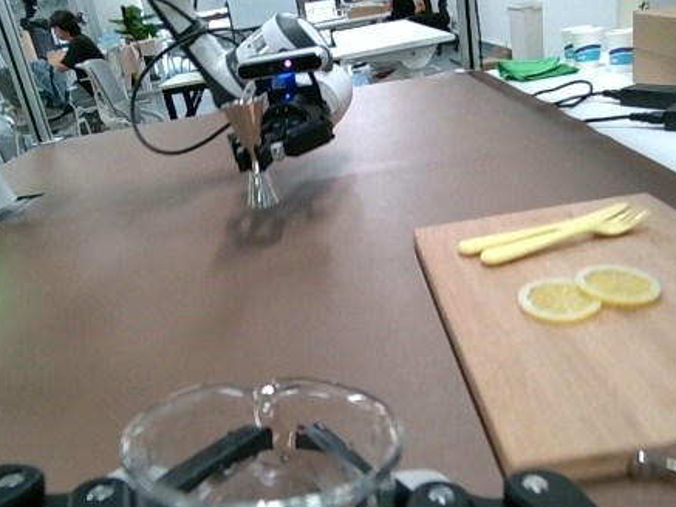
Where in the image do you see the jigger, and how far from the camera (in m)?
[257, 169], 0.726 m

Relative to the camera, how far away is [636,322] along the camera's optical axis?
0.401m

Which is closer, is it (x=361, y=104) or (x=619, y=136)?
(x=619, y=136)

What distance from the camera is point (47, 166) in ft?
4.300

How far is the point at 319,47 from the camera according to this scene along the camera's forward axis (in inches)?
29.47

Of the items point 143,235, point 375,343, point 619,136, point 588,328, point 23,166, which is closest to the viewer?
point 588,328

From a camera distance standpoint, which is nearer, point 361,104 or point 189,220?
point 189,220

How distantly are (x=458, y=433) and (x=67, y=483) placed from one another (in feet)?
0.794

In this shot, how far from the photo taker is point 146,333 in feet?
1.745

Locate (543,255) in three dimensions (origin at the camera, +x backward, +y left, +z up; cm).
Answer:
(-50.8, -17.4, -0.1)

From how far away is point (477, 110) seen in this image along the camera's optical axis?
3.696ft

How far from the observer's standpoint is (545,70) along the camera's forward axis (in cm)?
133.9

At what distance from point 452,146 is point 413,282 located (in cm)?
44.7

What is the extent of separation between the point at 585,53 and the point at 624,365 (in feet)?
3.948

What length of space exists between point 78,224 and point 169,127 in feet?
2.286

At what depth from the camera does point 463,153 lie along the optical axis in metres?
0.874

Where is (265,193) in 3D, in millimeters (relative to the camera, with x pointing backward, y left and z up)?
(-789, 96, 79)

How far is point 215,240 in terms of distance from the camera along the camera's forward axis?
0.715 m
